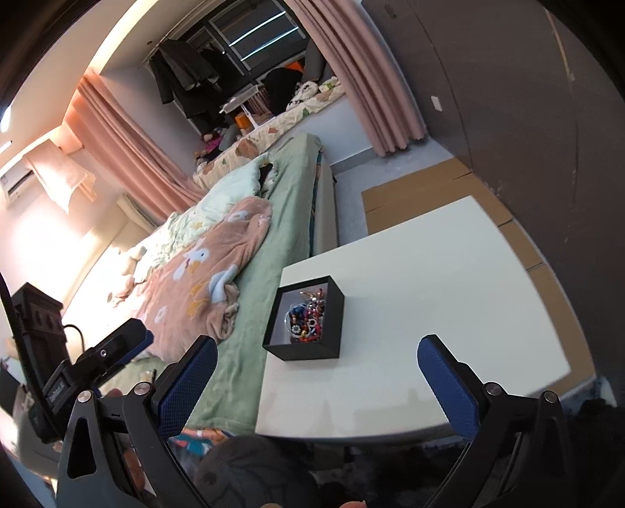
point x=190, y=195 z distance from camera (mm) = 1857
estimated depth of point x=366, y=285 (mm) = 392
farthest of point x=470, y=129 and point x=472, y=333 = point x=470, y=129
closest to lens, point x=119, y=298 or point x=426, y=322 = point x=426, y=322
depth at point x=273, y=268 (mm) = 585
3D dist point x=472, y=333 to point x=119, y=298 (mm) = 1839
